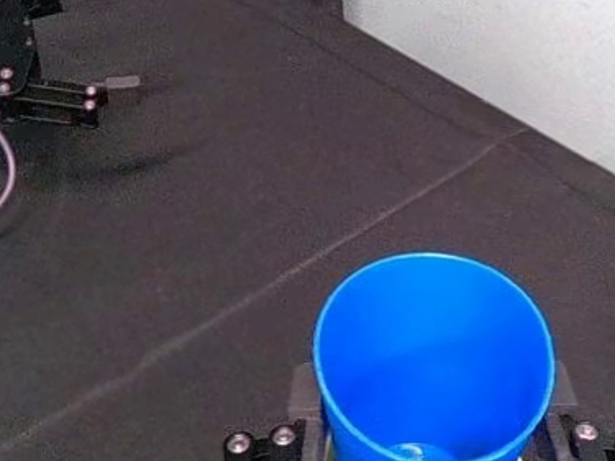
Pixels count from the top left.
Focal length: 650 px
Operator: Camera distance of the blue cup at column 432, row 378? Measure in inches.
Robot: 7.8 inches
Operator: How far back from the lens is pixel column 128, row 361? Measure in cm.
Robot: 34.9 centimetres
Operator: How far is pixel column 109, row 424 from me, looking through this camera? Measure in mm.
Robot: 324 millimetres
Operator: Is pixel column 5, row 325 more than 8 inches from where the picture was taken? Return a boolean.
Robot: true
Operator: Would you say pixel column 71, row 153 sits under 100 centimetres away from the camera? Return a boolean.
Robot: true
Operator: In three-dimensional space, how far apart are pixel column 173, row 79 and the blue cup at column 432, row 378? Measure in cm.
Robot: 42.0 centimetres
